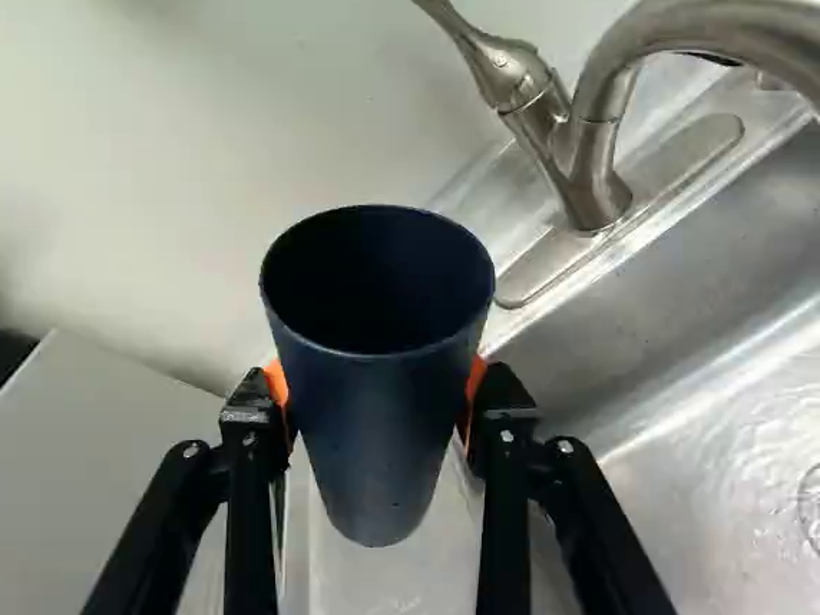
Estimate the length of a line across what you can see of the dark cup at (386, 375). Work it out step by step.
True size ≈ 6.4 cm
Endpoints: (278, 350), (464, 394)
Apparent size = √((464 - 278)² + (394 - 350)²) = 191 px
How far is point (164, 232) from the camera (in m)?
0.390
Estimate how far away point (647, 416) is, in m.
0.378
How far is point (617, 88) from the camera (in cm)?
18.4
